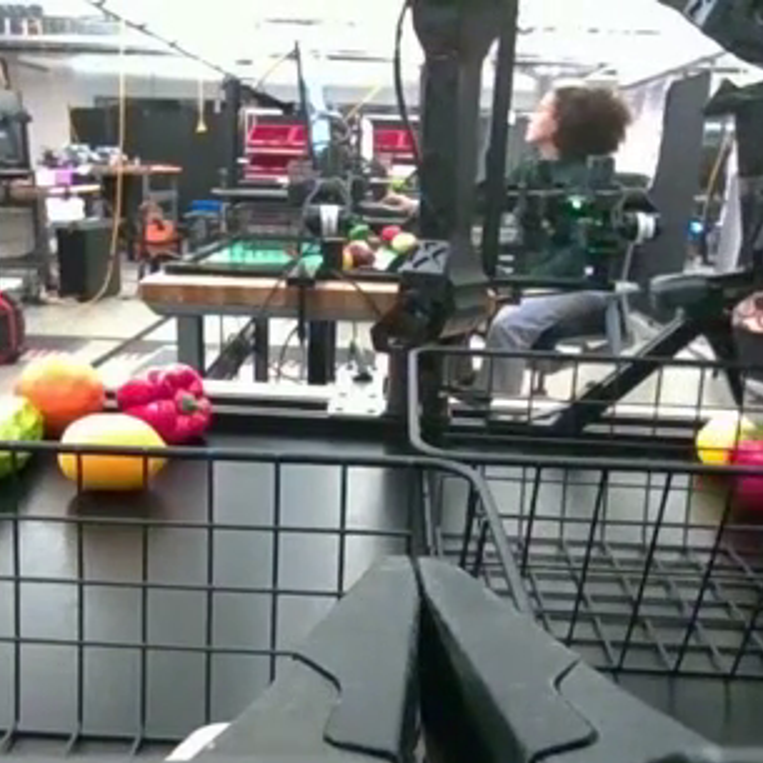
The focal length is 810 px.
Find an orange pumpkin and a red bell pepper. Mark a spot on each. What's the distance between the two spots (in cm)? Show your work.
Orange pumpkin: at (61, 384), depth ≈ 72.3 cm
Red bell pepper: at (161, 399), depth ≈ 73.8 cm
Gap in the image plane ≈ 8.7 cm
Depth gap = 73.8 - 72.3 = 1.5 cm
Total distance = √(gap in the image plane² + depth gap²) = √(8.7² + 1.5²) = 8.8 cm
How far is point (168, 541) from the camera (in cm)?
54.2
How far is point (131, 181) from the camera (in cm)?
465.2
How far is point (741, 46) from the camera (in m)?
0.522
